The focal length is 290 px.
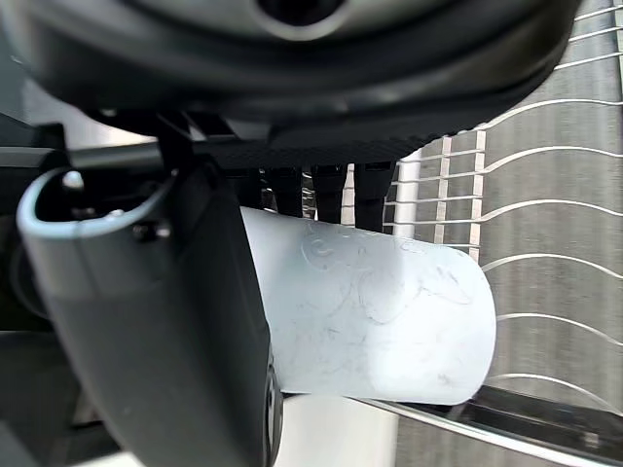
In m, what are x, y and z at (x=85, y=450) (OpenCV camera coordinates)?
(-0.083, 0.076, 0.103)

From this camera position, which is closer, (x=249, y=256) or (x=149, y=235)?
(x=149, y=235)

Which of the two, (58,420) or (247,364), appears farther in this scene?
(58,420)

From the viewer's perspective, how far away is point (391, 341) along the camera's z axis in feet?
0.318

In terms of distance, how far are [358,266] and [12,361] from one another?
11.1 centimetres

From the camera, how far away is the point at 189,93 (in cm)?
4.3

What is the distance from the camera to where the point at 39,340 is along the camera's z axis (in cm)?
9.1

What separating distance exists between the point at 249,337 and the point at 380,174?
80 millimetres

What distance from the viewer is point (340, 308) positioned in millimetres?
96

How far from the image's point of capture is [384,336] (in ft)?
0.317

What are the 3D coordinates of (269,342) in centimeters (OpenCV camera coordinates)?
(-1.3, 2.8, 7.9)

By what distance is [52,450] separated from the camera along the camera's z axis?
9.3cm

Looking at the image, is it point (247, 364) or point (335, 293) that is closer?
point (247, 364)

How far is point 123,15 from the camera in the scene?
0.035 meters

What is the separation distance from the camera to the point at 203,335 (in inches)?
1.94

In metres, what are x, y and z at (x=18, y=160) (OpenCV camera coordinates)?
(-0.099, -0.026, 0.095)

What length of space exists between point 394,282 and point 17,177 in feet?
0.430

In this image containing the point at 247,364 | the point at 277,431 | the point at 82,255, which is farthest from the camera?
the point at 277,431

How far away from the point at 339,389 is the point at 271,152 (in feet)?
0.251

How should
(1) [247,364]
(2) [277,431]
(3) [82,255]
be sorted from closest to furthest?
(3) [82,255] < (1) [247,364] < (2) [277,431]

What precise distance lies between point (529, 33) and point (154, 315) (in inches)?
2.66

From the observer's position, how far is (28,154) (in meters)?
0.097
